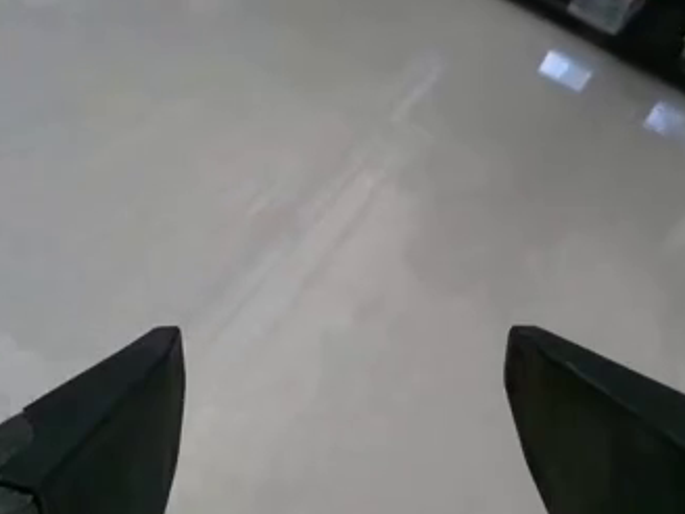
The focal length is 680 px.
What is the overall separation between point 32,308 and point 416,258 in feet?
0.59

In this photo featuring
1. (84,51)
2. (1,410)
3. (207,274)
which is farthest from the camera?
(84,51)

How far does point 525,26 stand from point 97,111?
512 mm

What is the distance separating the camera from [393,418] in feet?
0.83

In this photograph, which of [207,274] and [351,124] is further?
[351,124]

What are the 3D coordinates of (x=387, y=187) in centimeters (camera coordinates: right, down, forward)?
(2.3, -3.8, 37.2)

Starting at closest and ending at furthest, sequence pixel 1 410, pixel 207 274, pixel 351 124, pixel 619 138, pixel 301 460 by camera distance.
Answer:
pixel 1 410 → pixel 301 460 → pixel 207 274 → pixel 351 124 → pixel 619 138

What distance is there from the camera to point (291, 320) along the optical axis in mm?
270

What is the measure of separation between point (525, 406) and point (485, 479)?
0.523 feet

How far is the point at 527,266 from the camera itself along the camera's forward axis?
0.36m

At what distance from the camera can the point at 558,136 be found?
51.3 centimetres

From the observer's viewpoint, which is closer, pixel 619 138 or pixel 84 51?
pixel 84 51

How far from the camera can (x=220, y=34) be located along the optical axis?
434mm

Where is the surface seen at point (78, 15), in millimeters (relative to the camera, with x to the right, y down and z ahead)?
(-157, -143, 384)

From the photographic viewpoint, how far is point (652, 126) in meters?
0.60

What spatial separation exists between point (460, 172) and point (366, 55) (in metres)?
0.14

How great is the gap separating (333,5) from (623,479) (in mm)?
525

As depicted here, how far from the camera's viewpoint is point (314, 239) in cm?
31.5

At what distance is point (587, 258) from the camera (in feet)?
1.30

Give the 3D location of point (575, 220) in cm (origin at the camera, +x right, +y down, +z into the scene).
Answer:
(14.0, -2.2, 42.3)

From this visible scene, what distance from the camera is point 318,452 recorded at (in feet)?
0.76

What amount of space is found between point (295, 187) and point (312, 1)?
10.37 inches

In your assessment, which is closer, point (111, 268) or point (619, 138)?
point (111, 268)
